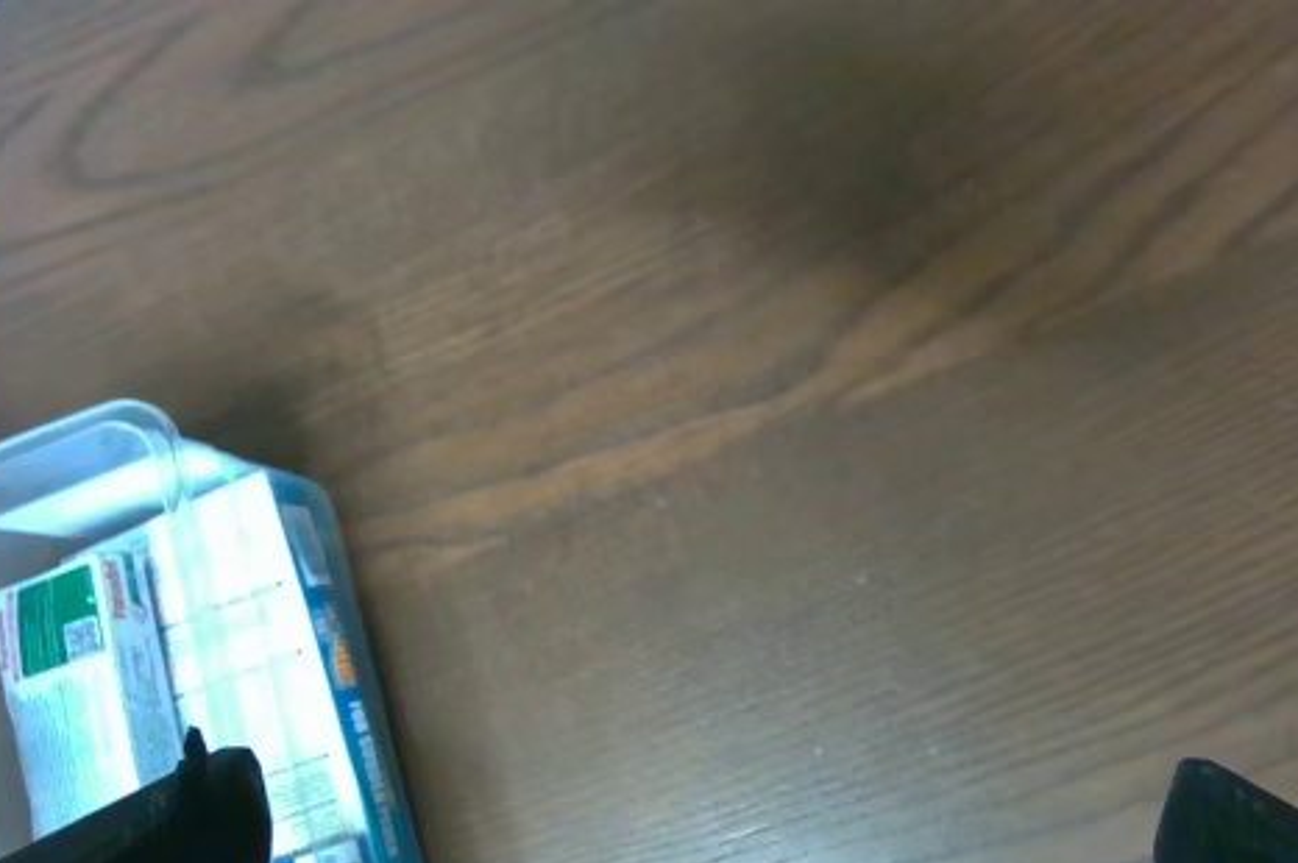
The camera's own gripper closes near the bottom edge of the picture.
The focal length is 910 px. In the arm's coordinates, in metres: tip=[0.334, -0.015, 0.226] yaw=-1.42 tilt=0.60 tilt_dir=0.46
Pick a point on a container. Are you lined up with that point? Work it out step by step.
Container: at (101, 471)
Where the gripper would land if lowered vertically: (847, 684)
Offset right in the picture ≈ -0.251 m
Offset up in the picture ≈ 0.073 m
Picture right, in the arm's axes = (cos(yaw), sin(yaw)) = (cos(-1.42), sin(-1.42)) = (0.150, -0.989)
Picture up, in the arm's axes = (-sin(yaw), cos(yaw)) = (0.989, 0.150)
Move = offset right · picture right + offset up · picture up = -0.251 · (0.150, -0.989) + 0.073 · (0.989, 0.150) = (0.035, 0.259) m
Target = tip + move = (0.334, -0.015) + (0.035, 0.259) = (0.369, 0.244) m
Length of the move = √(0.035² + 0.259²) = 0.261 m
Lined up (within 0.02 m)? 0.261 ≥ 0.02, so no
